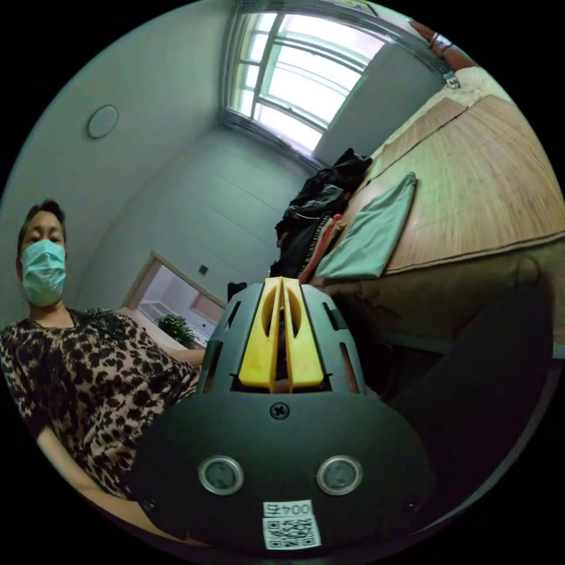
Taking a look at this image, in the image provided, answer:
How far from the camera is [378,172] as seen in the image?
0.832 metres

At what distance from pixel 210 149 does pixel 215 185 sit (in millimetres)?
926

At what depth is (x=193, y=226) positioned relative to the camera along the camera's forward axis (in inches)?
87.21

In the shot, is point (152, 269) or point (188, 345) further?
point (188, 345)

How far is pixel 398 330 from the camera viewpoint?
16.15 inches

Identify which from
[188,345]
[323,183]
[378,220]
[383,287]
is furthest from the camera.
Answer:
[188,345]

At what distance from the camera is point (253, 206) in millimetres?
2476

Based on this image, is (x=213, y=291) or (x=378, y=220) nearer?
(x=378, y=220)

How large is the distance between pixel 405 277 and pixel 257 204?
2650 mm

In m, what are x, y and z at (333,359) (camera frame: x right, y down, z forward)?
(0.022, 0.032, 0.066)

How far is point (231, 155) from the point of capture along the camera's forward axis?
2.386m

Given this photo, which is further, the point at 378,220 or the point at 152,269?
the point at 152,269

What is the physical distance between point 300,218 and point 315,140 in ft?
7.167

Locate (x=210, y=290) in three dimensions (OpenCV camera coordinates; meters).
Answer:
(-1.059, 0.049, 2.255)

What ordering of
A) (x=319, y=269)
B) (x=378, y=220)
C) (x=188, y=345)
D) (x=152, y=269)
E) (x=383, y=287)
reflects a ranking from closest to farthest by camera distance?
(x=383, y=287), (x=378, y=220), (x=319, y=269), (x=152, y=269), (x=188, y=345)

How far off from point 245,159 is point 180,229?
173.6 centimetres

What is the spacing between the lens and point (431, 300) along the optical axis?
0.252 metres

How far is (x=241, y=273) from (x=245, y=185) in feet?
5.041

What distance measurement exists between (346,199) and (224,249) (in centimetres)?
183.8

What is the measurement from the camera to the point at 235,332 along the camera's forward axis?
0.077 metres

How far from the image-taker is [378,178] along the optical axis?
768mm

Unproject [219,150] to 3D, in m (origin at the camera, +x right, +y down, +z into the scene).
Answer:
(-1.194, -2.557, 2.330)

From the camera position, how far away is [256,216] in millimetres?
2478
